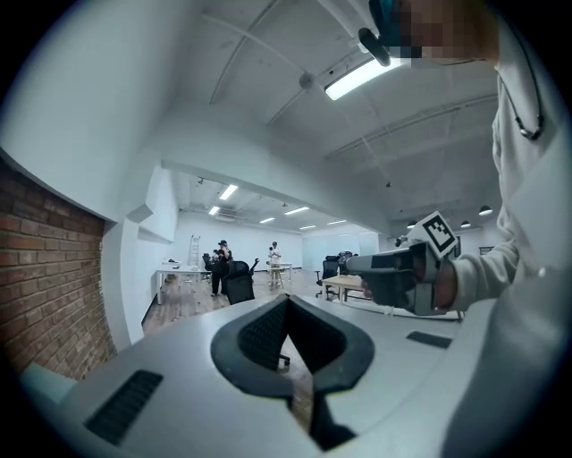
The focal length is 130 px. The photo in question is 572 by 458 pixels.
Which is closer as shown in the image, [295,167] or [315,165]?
[295,167]

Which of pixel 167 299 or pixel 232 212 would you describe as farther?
pixel 232 212

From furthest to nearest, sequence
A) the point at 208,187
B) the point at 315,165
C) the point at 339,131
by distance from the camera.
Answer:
the point at 208,187
the point at 315,165
the point at 339,131

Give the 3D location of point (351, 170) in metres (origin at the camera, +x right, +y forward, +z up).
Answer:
(1.836, 3.366, 1.611)

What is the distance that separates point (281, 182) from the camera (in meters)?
2.072

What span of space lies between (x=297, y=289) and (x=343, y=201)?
320.4cm

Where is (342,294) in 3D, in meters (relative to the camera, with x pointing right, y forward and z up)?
(1.325, 2.809, -1.544)

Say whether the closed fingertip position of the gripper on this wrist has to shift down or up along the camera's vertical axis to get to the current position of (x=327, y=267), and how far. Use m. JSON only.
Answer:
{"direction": "down", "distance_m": 1.137}

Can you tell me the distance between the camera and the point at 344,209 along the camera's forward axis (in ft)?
10.826

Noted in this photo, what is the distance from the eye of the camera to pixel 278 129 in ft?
6.877

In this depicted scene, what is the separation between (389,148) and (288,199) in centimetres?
260.2

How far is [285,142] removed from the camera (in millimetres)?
2189

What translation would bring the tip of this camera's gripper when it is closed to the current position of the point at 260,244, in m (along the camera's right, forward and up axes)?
(-1.334, 6.925, -0.815)

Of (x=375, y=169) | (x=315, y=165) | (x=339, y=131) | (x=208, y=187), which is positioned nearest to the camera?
(x=339, y=131)

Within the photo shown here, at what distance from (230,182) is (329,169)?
2368mm

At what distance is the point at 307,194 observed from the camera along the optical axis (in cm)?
243.6

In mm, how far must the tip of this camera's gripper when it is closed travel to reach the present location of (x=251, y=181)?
1820

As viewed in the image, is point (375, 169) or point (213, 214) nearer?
point (375, 169)

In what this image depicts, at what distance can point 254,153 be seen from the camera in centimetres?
178.5

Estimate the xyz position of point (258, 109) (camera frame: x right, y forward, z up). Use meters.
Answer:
(-0.417, 1.678, 1.847)

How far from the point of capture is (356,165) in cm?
314.5

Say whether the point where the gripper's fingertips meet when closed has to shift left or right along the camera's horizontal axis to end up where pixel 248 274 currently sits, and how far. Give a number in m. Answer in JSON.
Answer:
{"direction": "left", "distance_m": 0.496}

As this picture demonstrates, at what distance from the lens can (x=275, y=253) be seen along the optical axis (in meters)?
5.059

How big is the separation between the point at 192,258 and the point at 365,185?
314.18 inches

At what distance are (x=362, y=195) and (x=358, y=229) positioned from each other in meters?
2.160

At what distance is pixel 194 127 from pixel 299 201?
6.392 ft

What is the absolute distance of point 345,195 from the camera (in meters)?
3.410
